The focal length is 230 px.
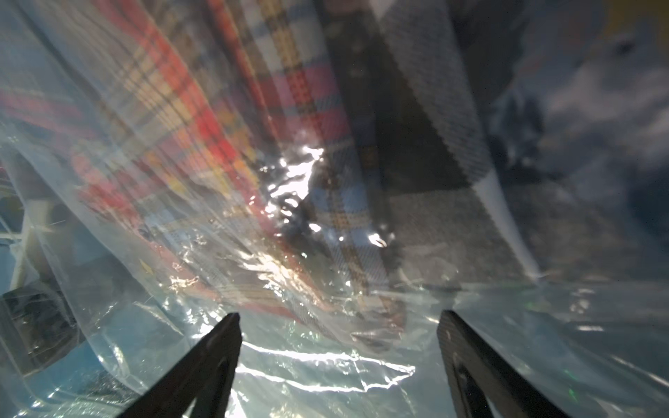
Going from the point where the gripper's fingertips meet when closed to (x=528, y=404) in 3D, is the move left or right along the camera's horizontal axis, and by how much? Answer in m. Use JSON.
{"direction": "right", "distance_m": 0.047}

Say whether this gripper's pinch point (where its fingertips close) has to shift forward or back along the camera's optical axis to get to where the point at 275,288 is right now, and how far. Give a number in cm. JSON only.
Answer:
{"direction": "forward", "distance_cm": 5.2}

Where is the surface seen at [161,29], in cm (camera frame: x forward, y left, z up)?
(6.7, 4.8, 4.7)

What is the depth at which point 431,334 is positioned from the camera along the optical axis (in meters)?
0.113

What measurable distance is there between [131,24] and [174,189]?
0.201ft

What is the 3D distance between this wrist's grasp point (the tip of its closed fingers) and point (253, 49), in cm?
9.7

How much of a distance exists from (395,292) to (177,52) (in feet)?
0.377

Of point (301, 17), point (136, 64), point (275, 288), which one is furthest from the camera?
point (275, 288)

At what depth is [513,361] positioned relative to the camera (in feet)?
0.325

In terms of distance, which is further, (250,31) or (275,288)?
(275,288)

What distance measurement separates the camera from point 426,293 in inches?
4.08

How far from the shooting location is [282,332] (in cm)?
17.0

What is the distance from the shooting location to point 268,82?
0.062m

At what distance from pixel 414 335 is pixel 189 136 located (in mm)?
128

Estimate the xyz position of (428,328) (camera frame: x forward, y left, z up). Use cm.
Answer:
(11.2, -4.6, -5.4)

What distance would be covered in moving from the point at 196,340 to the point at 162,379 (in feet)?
0.734

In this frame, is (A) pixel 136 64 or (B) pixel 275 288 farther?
(B) pixel 275 288

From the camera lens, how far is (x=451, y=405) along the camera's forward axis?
0.425ft

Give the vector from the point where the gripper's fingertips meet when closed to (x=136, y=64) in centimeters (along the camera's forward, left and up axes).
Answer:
(-1.7, 6.6, 9.5)

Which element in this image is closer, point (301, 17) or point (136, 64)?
point (301, 17)

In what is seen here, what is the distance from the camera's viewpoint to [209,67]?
6.4cm

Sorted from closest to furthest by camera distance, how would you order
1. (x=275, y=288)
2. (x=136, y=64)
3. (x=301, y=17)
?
(x=301, y=17) → (x=136, y=64) → (x=275, y=288)

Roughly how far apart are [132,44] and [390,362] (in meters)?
0.175

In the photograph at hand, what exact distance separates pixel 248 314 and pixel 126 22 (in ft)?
0.532

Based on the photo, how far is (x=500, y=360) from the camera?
0.070 m

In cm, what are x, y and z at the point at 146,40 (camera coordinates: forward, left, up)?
(7.1, 5.6, 4.7)

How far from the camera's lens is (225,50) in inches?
2.38
